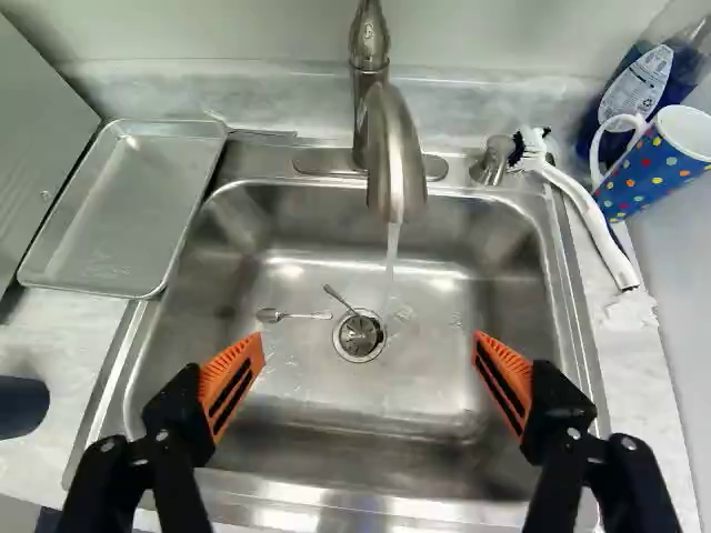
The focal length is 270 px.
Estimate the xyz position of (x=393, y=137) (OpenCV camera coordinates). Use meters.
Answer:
(0.022, -0.110, 0.205)

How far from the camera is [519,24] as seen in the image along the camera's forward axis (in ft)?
1.120

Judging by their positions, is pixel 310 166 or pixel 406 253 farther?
pixel 406 253

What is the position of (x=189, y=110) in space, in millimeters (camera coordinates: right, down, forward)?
(-315, -300, 468)

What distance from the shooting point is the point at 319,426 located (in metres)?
0.491

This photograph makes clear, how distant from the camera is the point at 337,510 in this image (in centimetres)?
28.9

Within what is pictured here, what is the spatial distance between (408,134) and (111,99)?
581mm

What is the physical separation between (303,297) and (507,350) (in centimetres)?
49.2

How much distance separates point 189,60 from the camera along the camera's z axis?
41.6 centimetres

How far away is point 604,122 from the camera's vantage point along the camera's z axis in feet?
1.114

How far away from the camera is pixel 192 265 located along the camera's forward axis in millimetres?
408

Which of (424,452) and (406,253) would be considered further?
(406,253)

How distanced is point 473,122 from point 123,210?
23.48 inches

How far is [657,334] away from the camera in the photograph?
34.2 cm

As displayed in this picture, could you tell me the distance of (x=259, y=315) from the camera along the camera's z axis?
1.864 ft

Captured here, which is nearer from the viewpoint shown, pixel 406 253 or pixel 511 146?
pixel 511 146

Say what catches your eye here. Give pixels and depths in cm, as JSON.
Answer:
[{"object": "shallow silver metal tray", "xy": [127, 205], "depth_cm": 42.8}, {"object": "white-handled brush", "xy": [590, 228], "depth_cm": 38.5}, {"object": "brushed-metal tap", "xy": [397, 167], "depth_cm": 20.3}, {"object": "stainless-steel sink", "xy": [429, 307], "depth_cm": 57.6}, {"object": "pale label", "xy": [636, 88], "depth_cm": 31.8}]

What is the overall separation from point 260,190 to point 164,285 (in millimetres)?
214
